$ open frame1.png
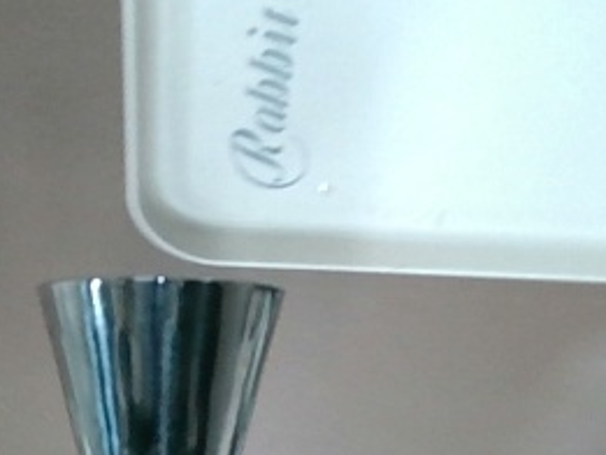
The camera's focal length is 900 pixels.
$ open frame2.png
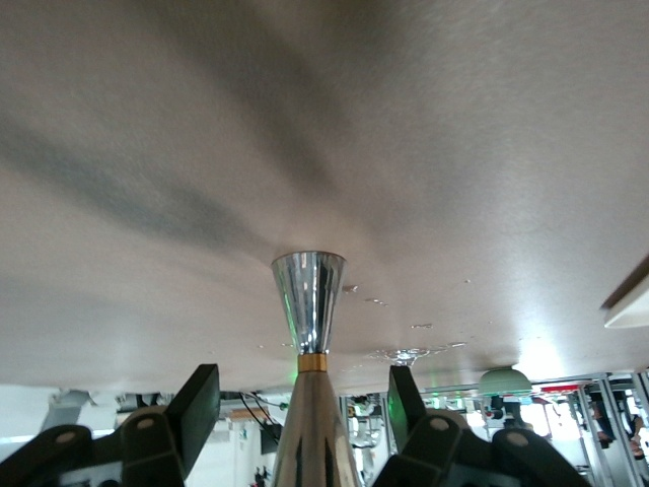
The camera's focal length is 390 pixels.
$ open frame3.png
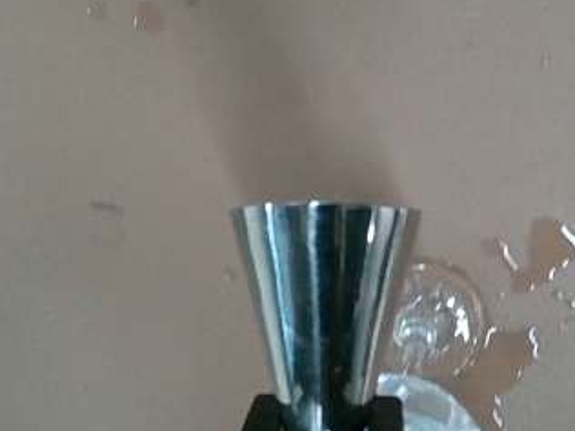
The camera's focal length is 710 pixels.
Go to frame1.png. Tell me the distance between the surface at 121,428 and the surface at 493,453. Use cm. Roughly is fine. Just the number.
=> 36
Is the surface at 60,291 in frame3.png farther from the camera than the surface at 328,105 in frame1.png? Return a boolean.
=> true
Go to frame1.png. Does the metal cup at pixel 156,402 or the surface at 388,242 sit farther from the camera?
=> surface at 388,242
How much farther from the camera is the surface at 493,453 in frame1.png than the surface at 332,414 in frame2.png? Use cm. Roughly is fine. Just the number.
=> 29
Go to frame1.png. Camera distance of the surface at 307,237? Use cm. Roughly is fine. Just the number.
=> 35
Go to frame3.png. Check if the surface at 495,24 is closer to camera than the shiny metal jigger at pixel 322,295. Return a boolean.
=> false
